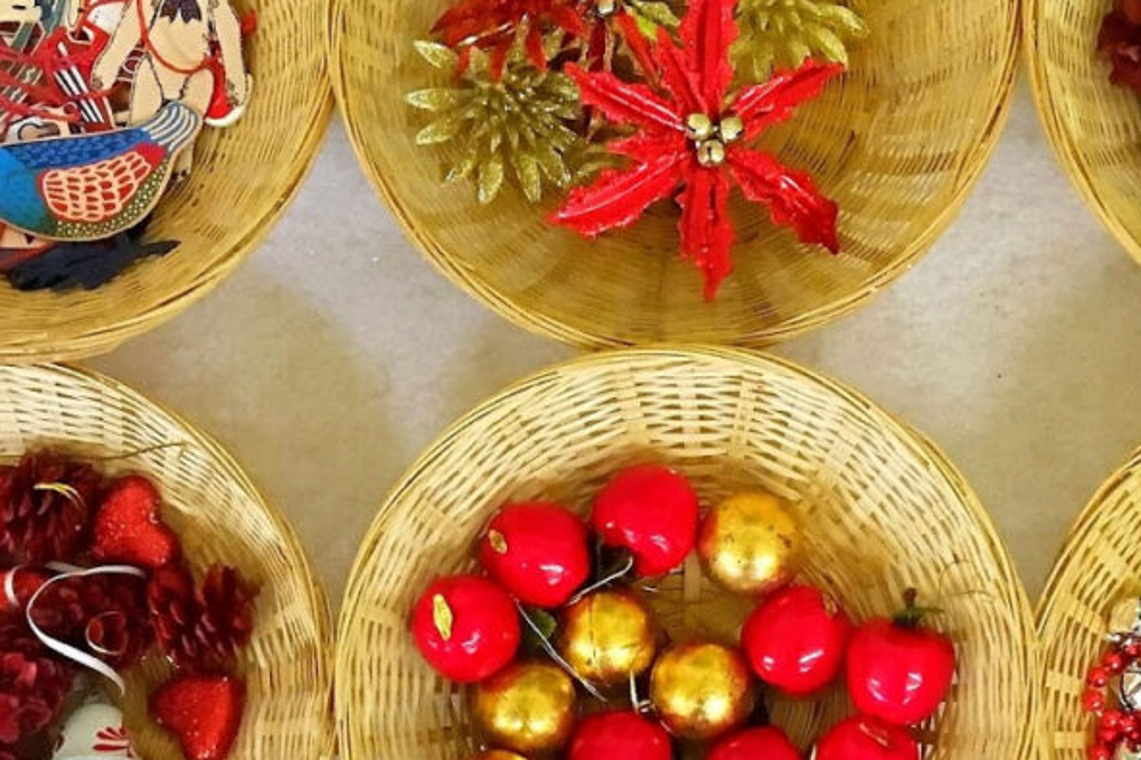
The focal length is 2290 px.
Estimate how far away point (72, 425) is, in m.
0.85
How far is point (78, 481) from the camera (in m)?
0.85
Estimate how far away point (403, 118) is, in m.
0.84
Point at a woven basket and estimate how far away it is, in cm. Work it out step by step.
Pixel: (847, 552)
Endpoints: (344, 647), (1030, 689)
Size in pixels = sqrt((1030 - 344)^2 + (689 - 647)^2) = 687 px
Actual size: about 25.0 cm
Distance from the camera = focal length * actual size / size in pixels = 2290 * 25.0 / 687 = 83.3 cm
